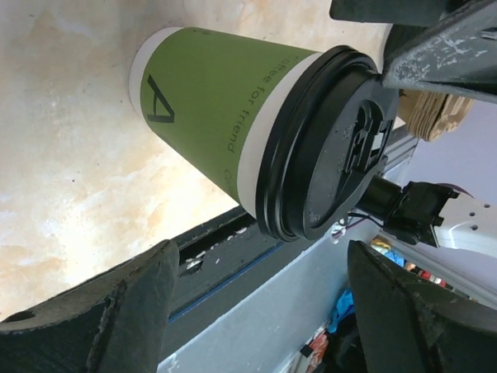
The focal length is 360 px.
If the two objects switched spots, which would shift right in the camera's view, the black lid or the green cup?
the green cup
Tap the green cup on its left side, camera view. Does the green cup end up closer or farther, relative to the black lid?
closer
